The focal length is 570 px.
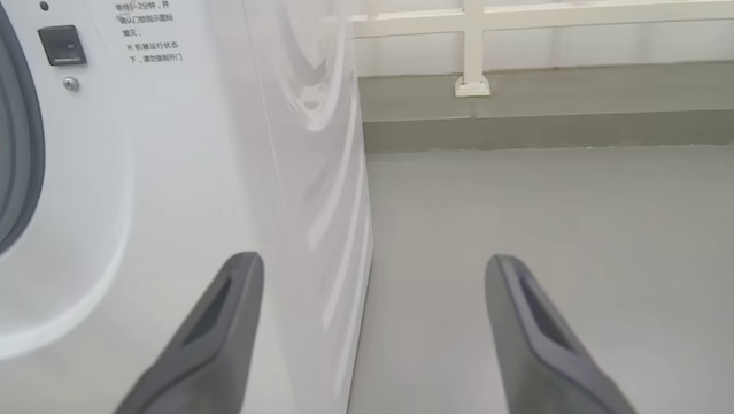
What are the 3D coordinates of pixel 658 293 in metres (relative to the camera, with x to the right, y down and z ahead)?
(0.403, 0.120, 0.780)

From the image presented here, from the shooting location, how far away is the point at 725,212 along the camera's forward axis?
92.6 centimetres

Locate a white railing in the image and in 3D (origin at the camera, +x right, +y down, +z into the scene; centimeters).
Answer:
(715, 8), at (70.5, -40.2, 115.1)

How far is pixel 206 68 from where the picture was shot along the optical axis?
0.303m

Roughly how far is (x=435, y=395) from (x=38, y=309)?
43.5 centimetres

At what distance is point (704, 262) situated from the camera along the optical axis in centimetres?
82.6

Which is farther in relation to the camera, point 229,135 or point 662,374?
point 662,374

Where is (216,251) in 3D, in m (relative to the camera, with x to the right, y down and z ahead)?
(-0.099, 0.029, 0.367)

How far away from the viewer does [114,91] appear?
316 mm

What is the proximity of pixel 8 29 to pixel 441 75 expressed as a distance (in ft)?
3.742

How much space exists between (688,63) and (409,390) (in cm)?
109.5

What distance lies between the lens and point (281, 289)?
1.303 ft

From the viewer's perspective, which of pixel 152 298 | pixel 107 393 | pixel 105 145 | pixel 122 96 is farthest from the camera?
pixel 107 393

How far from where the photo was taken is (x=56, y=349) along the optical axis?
0.435 meters

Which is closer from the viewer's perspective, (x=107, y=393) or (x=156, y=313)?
(x=156, y=313)

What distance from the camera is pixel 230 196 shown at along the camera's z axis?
343 mm

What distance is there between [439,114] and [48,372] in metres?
0.920

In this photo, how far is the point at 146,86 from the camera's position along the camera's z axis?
0.310 m
